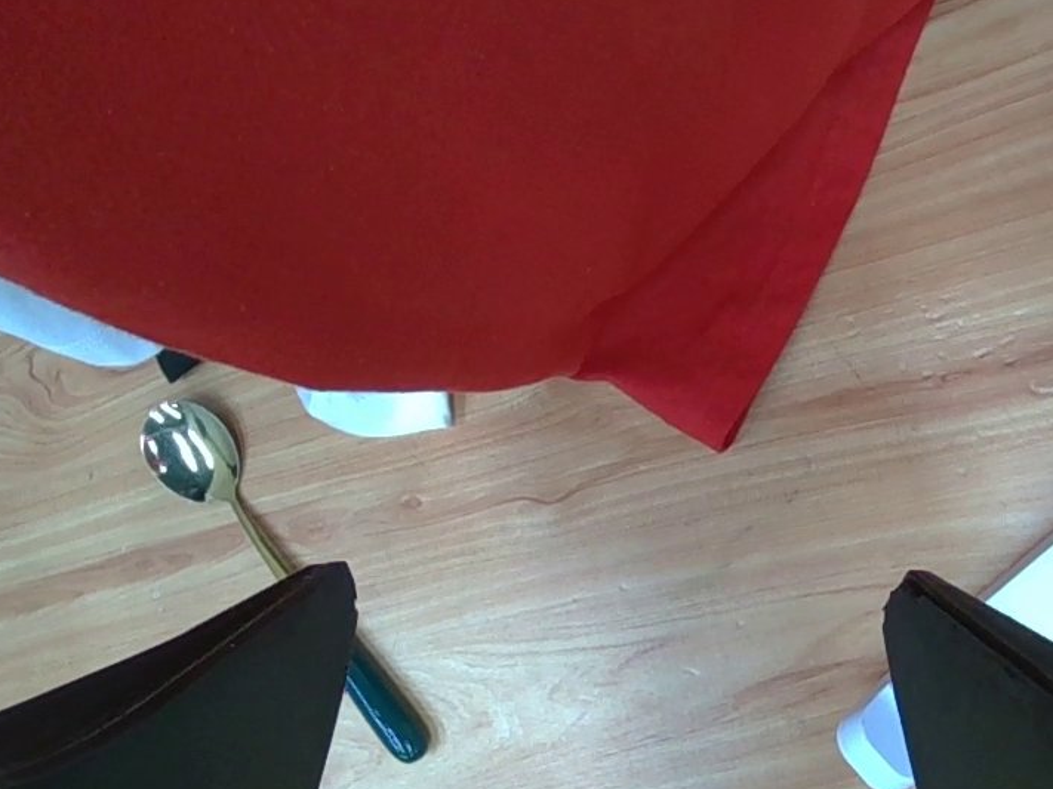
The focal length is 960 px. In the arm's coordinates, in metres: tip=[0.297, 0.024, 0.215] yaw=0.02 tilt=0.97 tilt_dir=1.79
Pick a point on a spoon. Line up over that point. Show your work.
Spoon: pixel (191, 453)
Going straight down, the gripper lands at: (778, 555)
Gap right in the image ≈ -0.242 m
Gap up in the image ≈ 0.043 m
Image right, in the arm's axes = (cos(yaw), sin(yaw)) = (cos(0.02), sin(0.02)) = (1.000, 0.020)
Image up, in the arm's axes = (-sin(yaw), cos(yaw)) = (-0.020, 1.000)
Move = gap right × image right + gap up × image up = -0.242 × (1.000, 0.020) + 0.043 × (-0.020, 1.000) = (-0.243, 0.038) m
Goal = tip + move = (0.297, 0.024) + (-0.243, 0.038) = (0.054, 0.062) m
Length of the move = √((-0.243)² + 0.038²) = 0.246 m
Lined up to begin with (within 0.02 m)? 0.246 ≥ 0.02, so no
